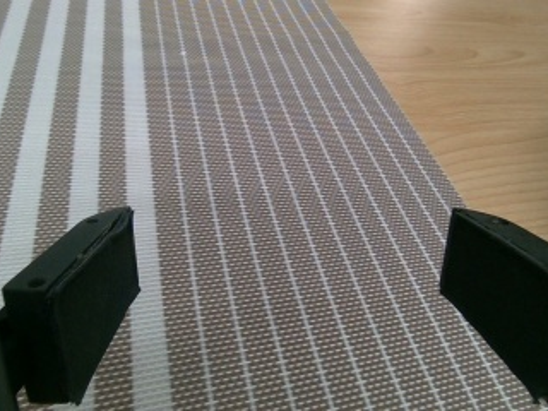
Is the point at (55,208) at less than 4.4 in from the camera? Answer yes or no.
no
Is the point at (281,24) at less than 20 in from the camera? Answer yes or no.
yes
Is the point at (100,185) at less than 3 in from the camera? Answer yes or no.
no
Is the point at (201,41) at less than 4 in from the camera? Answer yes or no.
no
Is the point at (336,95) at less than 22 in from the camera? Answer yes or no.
yes
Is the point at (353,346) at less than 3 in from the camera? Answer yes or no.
no
